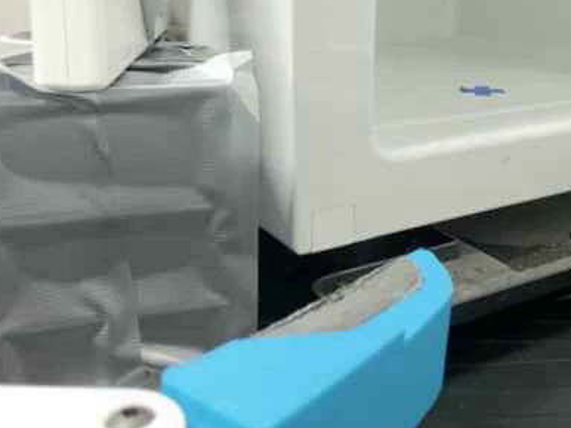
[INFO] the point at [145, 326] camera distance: 0.222 m
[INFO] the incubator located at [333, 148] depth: 0.230 m
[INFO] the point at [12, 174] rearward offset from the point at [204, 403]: 0.122 m
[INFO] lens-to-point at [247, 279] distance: 0.222 m
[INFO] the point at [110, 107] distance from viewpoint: 0.193 m
